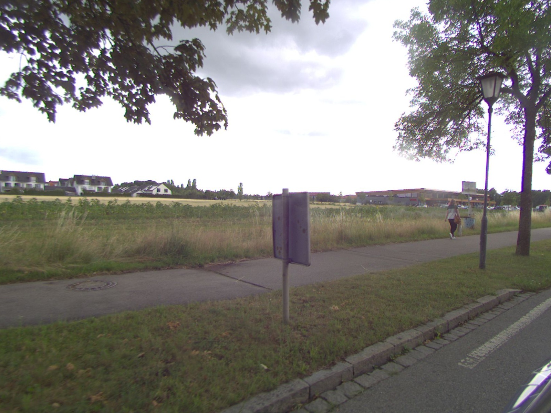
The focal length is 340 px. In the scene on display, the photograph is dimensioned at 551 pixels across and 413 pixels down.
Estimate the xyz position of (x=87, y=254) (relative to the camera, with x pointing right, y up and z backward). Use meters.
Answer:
(-3.93, -0.96, -7.10)

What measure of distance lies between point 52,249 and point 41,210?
17.8m

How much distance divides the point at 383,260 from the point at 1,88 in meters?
8.25

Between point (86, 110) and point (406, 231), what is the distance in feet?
43.8

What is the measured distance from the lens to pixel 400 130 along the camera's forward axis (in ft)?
38.6

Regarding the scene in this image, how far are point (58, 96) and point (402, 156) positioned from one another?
33.7ft

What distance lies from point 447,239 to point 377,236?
344cm

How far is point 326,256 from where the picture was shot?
30.4ft

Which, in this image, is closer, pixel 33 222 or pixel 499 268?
pixel 499 268

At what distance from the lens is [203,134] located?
14.9 feet

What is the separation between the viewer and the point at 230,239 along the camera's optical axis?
9405 mm

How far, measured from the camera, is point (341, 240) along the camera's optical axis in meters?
12.0

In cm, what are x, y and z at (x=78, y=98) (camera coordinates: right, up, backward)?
(-237, 125, -404)

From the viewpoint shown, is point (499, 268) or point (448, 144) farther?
point (448, 144)

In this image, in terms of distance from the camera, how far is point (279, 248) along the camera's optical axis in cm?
969

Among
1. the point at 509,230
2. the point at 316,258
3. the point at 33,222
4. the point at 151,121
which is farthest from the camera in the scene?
the point at 509,230

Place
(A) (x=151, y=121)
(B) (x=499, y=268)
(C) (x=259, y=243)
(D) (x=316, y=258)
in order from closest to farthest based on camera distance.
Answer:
(A) (x=151, y=121) < (B) (x=499, y=268) < (D) (x=316, y=258) < (C) (x=259, y=243)

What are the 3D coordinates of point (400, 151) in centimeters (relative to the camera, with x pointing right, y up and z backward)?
(423, 178, -1168)

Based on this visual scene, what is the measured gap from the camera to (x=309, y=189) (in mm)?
3566

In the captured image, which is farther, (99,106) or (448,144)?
(448,144)

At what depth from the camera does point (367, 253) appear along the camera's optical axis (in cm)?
1001

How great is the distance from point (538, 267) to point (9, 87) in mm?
9822

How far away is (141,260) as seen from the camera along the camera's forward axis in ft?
24.4
